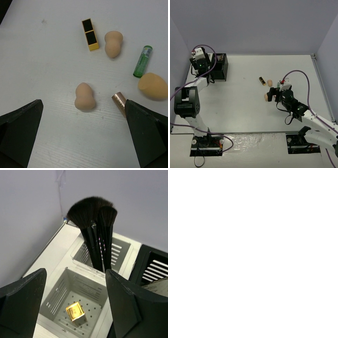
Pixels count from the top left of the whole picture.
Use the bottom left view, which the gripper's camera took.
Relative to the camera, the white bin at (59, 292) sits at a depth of 219 mm.
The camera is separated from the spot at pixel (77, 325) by 264 mm.
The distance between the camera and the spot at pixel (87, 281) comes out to 212 mm.
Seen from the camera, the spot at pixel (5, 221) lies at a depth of 272 mm.
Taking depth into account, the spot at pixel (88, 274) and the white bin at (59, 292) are 59 mm apart.
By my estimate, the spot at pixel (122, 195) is 324 mm from the camera.
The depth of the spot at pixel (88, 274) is 204 mm.
